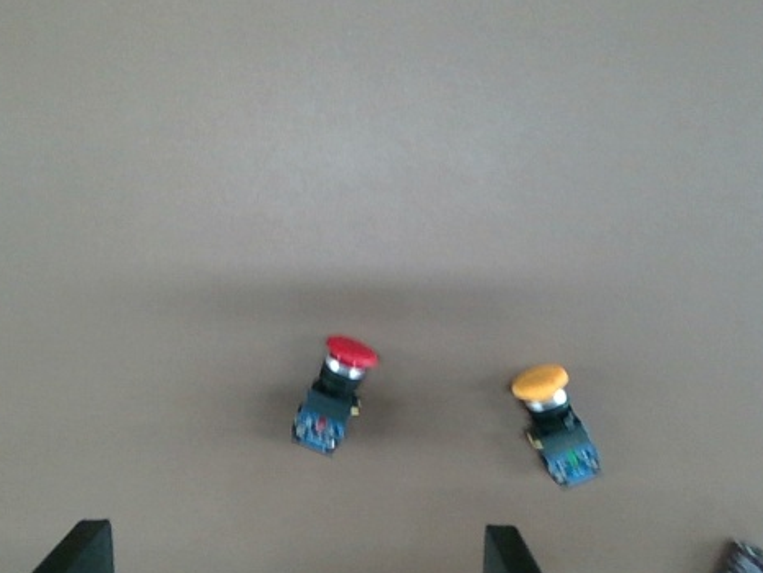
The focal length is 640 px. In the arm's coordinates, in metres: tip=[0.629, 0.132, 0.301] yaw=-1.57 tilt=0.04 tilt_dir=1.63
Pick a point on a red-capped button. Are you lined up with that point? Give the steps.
Red-capped button: pixel (351, 352)
Where the gripper would land: (344, 348)
Error right in the image ≈ 0.005 m
Error up in the image ≈ -0.003 m
Image right, in the arm's axes = (cos(yaw), sin(yaw)) = (cos(-1.57), sin(-1.57)) = (0.001, -1.000)
Image up, in the arm's axes = (-sin(yaw), cos(yaw)) = (1.000, 0.001)
Move = error right × image right + error up × image up = 0.005 × (0.001, -1.000) + (-0.003) × (1.000, 0.001) = (-0.003, -0.005) m
Target = tip + move = (0.629, 0.132) + (-0.003, -0.005) = (0.626, 0.127) m
Length of the move = √((-0.003)² + (-0.005)²) = 0.006 m
Lined up (within 0.02 m)? 0.006 < 0.02, so yes
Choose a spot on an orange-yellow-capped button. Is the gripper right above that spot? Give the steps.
Orange-yellow-capped button: pixel (536, 385)
Where the gripper would land: (344, 348)
Error right in the image ≈ 0.133 m
Error up in the image ≈ -0.027 m
Image right, in the arm's axes = (cos(yaw), sin(yaw)) = (cos(-1.57), sin(-1.57)) = (0.001, -1.000)
Image up, in the arm's axes = (-sin(yaw), cos(yaw)) = (1.000, 0.001)
Move = error right × image right + error up × image up = 0.133 × (0.001, -1.000) + (-0.027) × (1.000, 0.001) = (-0.027, -0.133) m
Target = tip + move = (0.629, 0.132) + (-0.027, -0.133) = (0.602, -0.001) m
Length of the move = √((-0.027)² + (-0.133)²) = 0.136 m
Lined up (within 0.02 m)? 0.136 ≥ 0.02, so no
